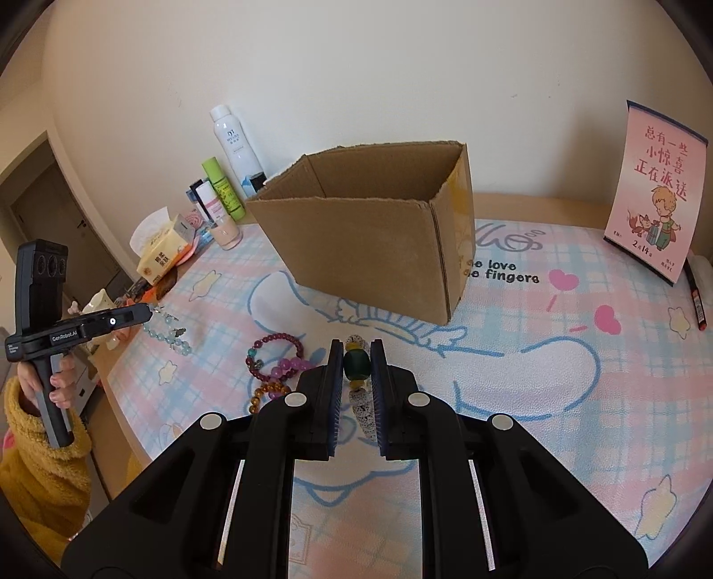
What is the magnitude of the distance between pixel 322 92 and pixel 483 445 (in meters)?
0.446

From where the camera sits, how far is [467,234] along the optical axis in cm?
20.4

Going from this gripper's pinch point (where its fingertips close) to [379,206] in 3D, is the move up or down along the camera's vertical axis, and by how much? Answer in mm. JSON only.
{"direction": "up", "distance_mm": 79}

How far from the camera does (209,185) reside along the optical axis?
18.75 inches

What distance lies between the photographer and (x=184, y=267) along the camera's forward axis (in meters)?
0.471

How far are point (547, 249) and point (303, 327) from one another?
258mm

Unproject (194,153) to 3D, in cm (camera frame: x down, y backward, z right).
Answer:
(-31.8, -54.4, -39.9)

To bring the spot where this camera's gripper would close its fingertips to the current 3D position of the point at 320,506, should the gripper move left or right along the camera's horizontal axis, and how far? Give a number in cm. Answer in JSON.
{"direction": "left", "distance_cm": 2.4}

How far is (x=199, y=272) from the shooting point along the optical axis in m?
0.424

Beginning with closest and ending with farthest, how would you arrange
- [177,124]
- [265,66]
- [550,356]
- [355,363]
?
[355,363] < [550,356] < [265,66] < [177,124]

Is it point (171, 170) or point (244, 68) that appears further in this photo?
point (171, 170)

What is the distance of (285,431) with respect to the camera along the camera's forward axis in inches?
2.54

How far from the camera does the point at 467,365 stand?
0.182m

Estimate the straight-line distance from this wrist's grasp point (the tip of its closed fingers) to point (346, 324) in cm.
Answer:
11.6

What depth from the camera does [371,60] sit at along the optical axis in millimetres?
281

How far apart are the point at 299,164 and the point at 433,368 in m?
0.239

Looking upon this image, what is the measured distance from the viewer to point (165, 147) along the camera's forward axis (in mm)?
570

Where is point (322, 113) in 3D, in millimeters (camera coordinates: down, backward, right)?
(-265, -373, -50)

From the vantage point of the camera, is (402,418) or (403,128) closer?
(402,418)

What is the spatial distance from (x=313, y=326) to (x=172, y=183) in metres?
0.767

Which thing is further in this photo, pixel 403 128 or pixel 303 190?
pixel 403 128

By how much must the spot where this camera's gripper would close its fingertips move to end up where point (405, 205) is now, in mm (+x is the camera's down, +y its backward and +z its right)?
(-77, -12, 26)

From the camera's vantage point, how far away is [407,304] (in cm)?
21.5

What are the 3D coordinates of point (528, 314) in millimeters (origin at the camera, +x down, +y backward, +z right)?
(27, -191, 142)

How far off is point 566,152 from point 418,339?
0.314m

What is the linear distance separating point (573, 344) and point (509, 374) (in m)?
0.061

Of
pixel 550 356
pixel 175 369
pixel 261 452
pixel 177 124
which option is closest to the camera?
pixel 261 452
